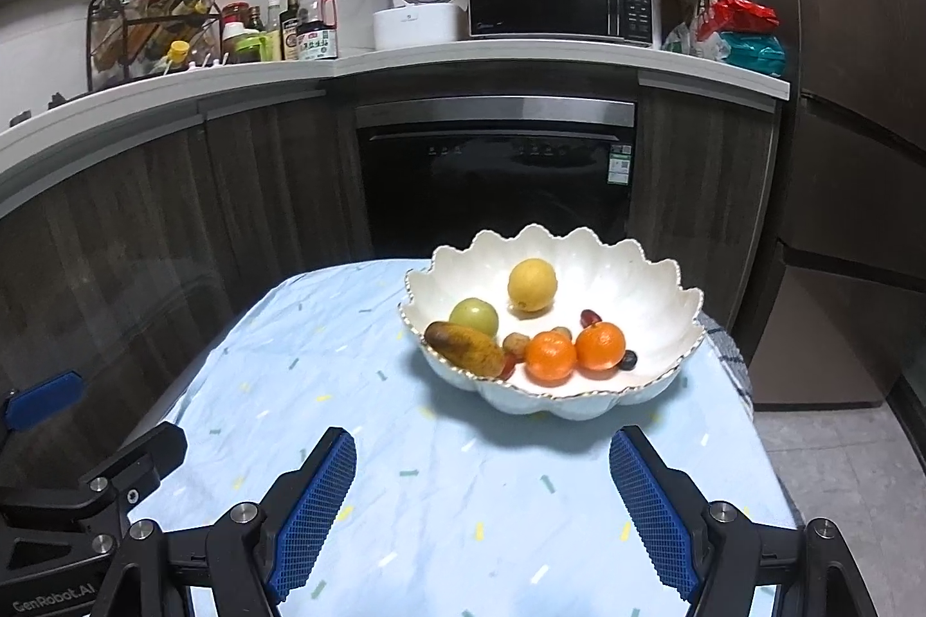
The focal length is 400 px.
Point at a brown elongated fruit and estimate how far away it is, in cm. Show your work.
Location: (467, 349)
Edges: (425, 331), (505, 364)
Size in the image = √((505 - 425)² + (364 - 331)²) = 87 px
True size ≈ 7.0 cm
Depth = focal length × true size / size in the image = 400 × 7.0 / 87 = 32.2 cm
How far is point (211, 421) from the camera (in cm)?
30.3
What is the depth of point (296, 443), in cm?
29.4
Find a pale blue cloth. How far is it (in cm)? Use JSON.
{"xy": [413, 525], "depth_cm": 23.8}
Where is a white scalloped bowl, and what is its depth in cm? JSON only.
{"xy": [606, 268], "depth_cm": 44.9}
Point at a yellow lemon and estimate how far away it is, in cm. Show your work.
Location: (532, 284)
Edges: (532, 258), (532, 317)
Size in the image = 317 - 258 = 59 px
True size ≈ 6.3 cm
Depth = focal length × true size / size in the image = 400 × 6.3 / 59 = 42.7 cm
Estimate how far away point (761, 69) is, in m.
0.527
